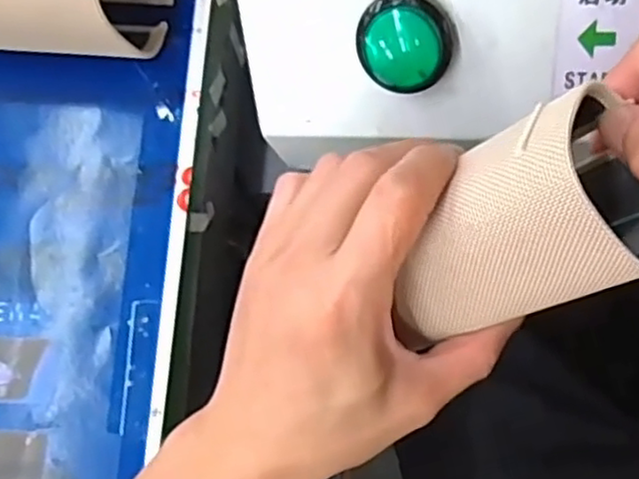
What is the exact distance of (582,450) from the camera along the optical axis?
1.503ft

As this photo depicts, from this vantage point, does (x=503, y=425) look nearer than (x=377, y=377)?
No

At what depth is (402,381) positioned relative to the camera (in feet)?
0.858

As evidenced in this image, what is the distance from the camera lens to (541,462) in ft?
1.516

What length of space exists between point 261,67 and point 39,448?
0.218 meters

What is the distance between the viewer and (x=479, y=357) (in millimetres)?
273

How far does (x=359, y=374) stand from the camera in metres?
0.248

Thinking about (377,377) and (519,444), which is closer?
(377,377)

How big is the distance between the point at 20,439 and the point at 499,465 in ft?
0.985

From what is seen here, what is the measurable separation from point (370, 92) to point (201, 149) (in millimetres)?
98

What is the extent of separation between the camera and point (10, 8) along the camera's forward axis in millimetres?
381

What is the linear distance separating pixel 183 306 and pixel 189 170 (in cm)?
7.1

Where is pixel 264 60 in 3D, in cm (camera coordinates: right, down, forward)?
(-2.3, -8.7, 35.2)

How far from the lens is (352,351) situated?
0.797 feet

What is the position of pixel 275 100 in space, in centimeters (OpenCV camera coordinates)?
(-1.9, -7.0, 36.2)

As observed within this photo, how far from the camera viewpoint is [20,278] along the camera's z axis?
1.267ft

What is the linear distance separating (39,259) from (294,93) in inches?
6.29

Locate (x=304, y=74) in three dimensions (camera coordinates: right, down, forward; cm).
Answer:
(-0.4, -8.1, 34.8)

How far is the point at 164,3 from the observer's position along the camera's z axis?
1.300 feet

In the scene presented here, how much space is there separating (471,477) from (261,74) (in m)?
0.304
